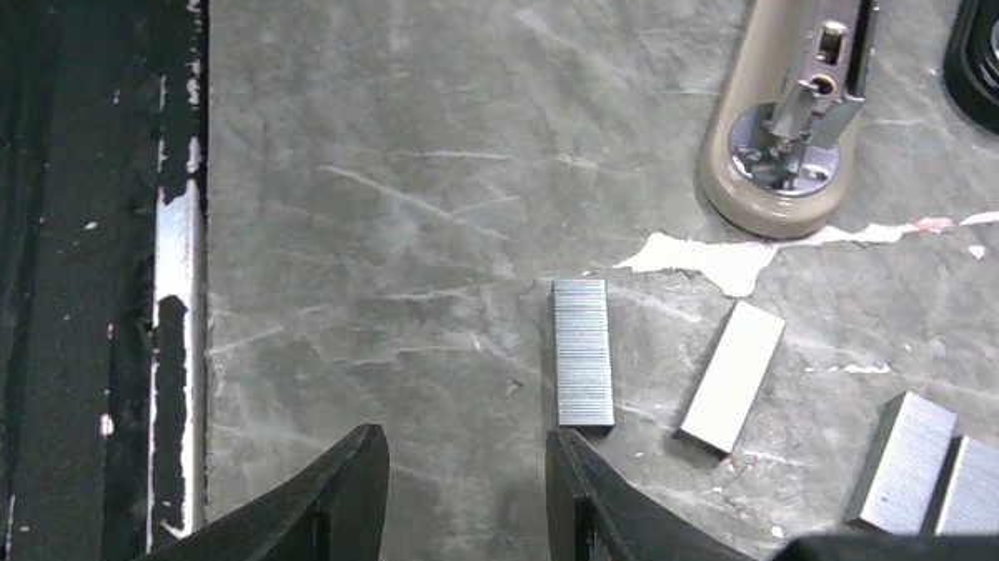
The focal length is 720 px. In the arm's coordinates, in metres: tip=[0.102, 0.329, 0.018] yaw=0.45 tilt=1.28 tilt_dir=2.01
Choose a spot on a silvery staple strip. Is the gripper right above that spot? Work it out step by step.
Silvery staple strip: at (893, 493)
Spot straight below the gripper: (465, 463)
Offset right in the image ~ 0.090 m
Offset up in the image ~ -0.008 m
Image right, in the arm's axes = (cos(yaw), sin(yaw)) = (cos(0.45), sin(0.45)) = (0.900, 0.435)
Image up, in the arm's axes = (-sin(yaw), cos(yaw)) = (-0.435, 0.900)
Move = offset right * image right + offset up * image up = 0.090 * (0.900, 0.435) + (-0.008) * (-0.435, 0.900) = (0.084, 0.032) m
Goal = tip + move = (0.102, 0.329) + (0.084, 0.032) = (0.186, 0.361) m
Distance to move = sqrt(0.084**2 + 0.032**2) = 0.090 m
Lined up (within 0.02 m)? 0.090 >= 0.02, so no
